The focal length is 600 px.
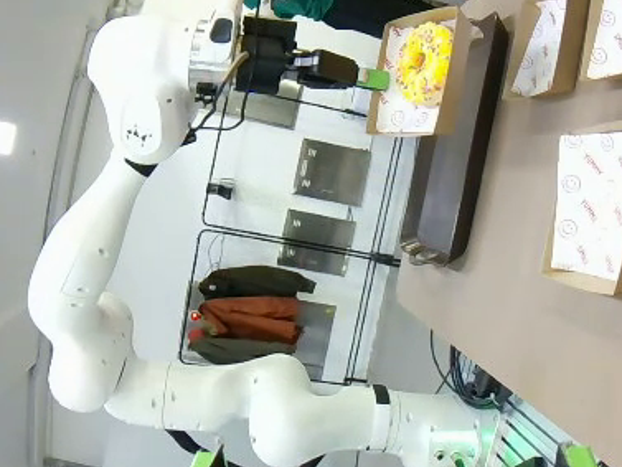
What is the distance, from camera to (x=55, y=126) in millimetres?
3759

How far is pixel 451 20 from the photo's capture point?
600mm

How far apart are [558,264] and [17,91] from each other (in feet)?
11.039

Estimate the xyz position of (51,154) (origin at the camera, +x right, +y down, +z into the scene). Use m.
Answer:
(-1.764, -0.562, 3.801)

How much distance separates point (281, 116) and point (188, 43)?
386.9 centimetres

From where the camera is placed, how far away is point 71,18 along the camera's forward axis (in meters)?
3.648

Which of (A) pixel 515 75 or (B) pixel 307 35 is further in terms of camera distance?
(B) pixel 307 35

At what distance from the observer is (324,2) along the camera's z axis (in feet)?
9.251

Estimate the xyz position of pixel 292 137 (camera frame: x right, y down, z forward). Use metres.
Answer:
(-0.142, -0.716, 4.443)

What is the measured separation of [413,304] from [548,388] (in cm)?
48.3

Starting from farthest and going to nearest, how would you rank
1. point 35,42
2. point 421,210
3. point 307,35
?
1. point 307,35
2. point 35,42
3. point 421,210

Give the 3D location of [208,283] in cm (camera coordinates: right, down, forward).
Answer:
(-70.8, 33.2, 407.4)

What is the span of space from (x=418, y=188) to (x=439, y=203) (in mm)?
108

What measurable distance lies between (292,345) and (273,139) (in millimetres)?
1520

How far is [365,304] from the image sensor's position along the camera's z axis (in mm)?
4441

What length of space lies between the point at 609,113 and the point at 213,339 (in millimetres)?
3746

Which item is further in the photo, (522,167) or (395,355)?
(395,355)

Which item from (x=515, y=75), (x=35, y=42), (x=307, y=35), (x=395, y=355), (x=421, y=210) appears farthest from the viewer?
(x=307, y=35)

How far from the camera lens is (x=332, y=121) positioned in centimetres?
449.6

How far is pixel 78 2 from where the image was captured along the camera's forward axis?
12.054ft

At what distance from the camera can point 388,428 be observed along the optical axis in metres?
0.941

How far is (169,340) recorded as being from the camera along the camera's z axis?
169.49 inches

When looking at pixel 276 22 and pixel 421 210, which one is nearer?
pixel 276 22
